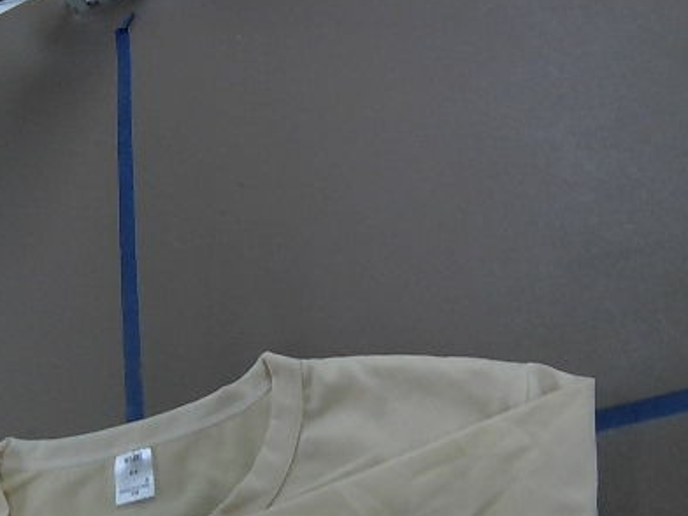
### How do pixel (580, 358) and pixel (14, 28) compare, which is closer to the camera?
Pixel (580, 358).

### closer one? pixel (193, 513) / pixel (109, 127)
Pixel (193, 513).

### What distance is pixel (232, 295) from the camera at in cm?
45.0 centimetres.

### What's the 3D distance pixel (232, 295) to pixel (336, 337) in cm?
6.7 centimetres.

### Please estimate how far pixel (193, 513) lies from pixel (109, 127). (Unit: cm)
26.8 centimetres.

